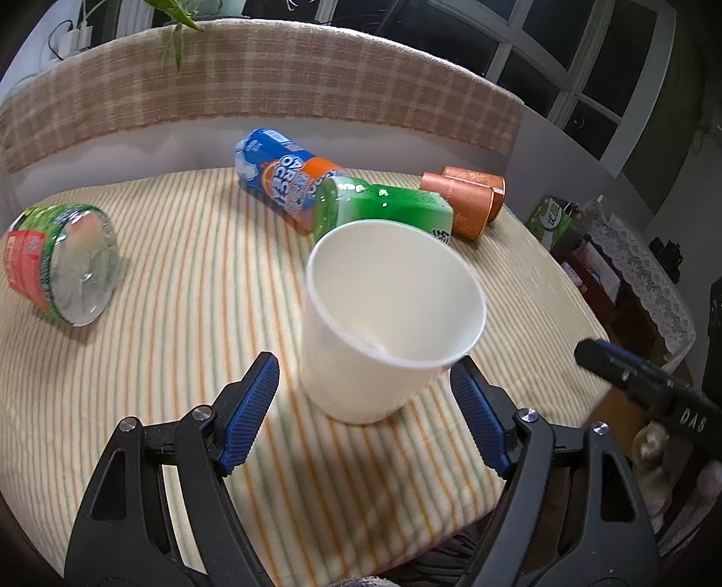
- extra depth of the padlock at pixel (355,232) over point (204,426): Not in the image.
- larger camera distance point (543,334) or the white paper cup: Point (543,334).
